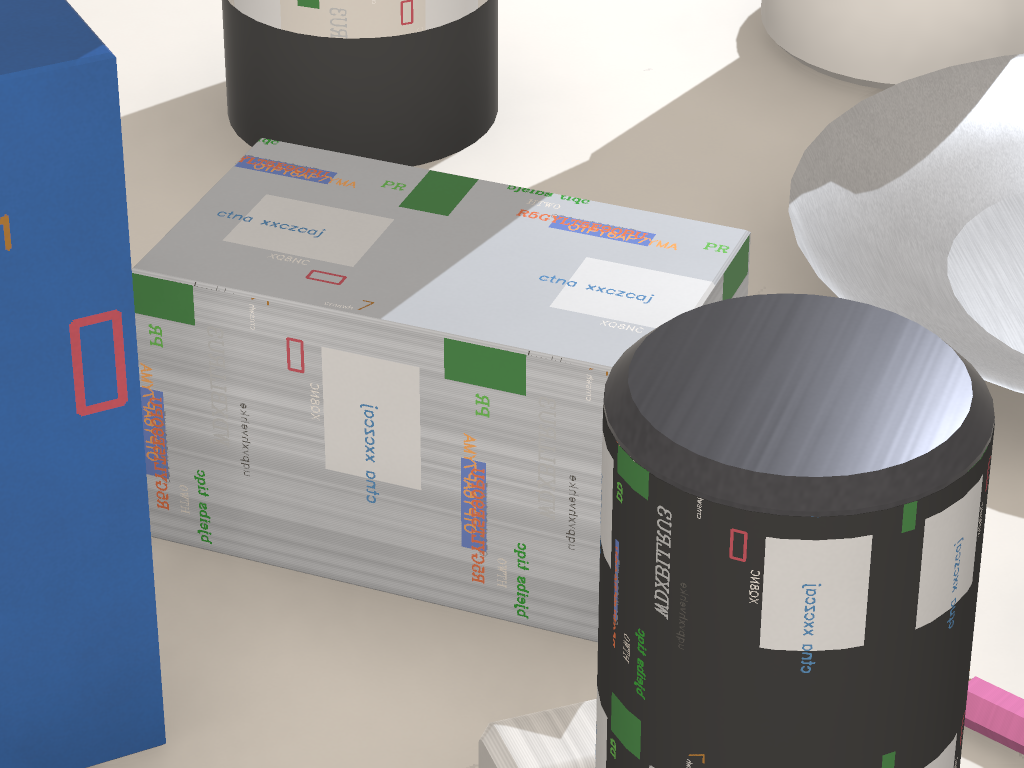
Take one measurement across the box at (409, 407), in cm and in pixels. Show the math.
Physical size: about 9.4 cm
Edge pixels: (367, 587), (464, 176)
Size in the image = sqrt((464 - 367)^2 + (587 - 176)^2) = 422 px
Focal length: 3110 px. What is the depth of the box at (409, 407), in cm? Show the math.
Distance from the camera = focal length * physical size / size in the image = 3110 * 9.4 / 422 = 69.3 cm
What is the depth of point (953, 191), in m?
0.818
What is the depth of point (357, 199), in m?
0.685
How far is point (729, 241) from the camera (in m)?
0.670
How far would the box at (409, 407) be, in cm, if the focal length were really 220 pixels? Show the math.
Distance from the camera = focal length * physical size / size in the image = 220 * 9.4 / 422 = 4.9 cm
